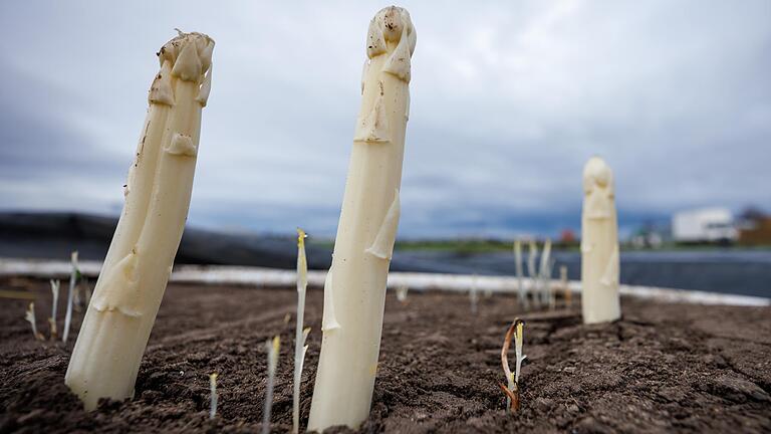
Q1. Say how far the tall white asparagus spear at pixel 365,229 is from the small asparagus sprout at pixel 517,367. Round it. Tell me briefly.
A1. Around 9 cm.

Q2. I'm checking: the small asparagus sprout at pixel 517,367 further than 10 cm from the camera?
A2. yes

Q3. camera to the tall white asparagus spear at pixel 365,229 distance pls
Round it. Tell me briefly.
A3. Approximately 20 cm.

Q4. At what distance from the camera does the point at 162,183 appear? Round it. Tell me briefly.
A4. About 21 cm from the camera.

Q5. Can you tell if the point at 137,294 is more than 40 cm away from the camera?
A5. no

